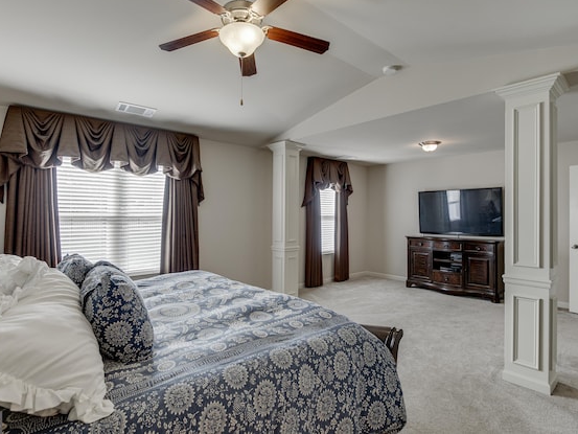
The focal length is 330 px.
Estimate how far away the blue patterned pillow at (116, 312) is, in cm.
130.6
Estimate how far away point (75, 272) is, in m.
1.721
